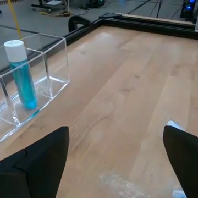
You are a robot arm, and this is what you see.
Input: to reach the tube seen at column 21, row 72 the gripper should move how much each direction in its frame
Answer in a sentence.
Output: The end effector reaches the tube seen at column 21, row 72 with its fingertips after moving 10.8 centimetres to the left, 1.2 centimetres up and 12.5 centimetres forward.
